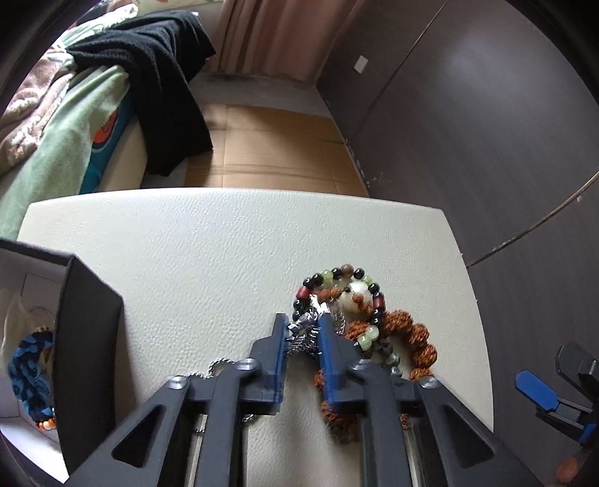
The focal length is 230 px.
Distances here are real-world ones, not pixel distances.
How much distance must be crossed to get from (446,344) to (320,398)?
0.402 ft

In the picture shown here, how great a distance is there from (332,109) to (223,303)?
129.9 centimetres

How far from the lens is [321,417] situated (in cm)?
11.3

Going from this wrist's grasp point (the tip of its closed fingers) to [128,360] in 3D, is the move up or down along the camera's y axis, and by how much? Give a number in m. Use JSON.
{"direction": "down", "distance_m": 0.021}

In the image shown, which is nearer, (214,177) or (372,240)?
(372,240)

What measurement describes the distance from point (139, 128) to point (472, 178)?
85.3 cm

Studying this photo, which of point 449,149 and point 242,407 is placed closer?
point 242,407

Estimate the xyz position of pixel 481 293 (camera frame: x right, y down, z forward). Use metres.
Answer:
(0.461, 0.083, 0.454)

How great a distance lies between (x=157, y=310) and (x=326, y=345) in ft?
0.307

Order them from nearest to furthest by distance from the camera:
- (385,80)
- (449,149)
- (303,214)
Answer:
(303,214)
(449,149)
(385,80)

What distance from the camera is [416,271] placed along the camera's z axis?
0.595 feet

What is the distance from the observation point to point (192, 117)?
0.530 m

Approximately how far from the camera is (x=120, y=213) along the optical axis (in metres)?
0.121

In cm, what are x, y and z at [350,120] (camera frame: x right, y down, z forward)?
(23.2, -67.0, 93.8)

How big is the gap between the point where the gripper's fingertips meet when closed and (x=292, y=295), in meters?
0.018

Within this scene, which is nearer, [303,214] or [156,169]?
[303,214]

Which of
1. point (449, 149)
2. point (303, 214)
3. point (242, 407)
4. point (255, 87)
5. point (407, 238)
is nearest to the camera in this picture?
point (242, 407)

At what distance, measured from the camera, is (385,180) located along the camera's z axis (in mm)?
783

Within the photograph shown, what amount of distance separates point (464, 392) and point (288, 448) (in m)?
0.165

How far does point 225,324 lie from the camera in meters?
0.120

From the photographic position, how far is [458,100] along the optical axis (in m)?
0.428

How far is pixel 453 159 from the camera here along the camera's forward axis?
0.502 m

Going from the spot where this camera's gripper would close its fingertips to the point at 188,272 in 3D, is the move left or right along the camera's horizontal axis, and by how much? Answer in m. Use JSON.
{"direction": "left", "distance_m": 0.066}

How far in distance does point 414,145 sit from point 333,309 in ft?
2.407

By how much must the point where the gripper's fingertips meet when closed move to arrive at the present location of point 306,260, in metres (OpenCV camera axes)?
(0.003, -0.035, 0.023)

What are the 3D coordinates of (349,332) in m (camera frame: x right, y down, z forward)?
(0.027, 0.041, 0.124)

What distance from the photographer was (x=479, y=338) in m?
0.176
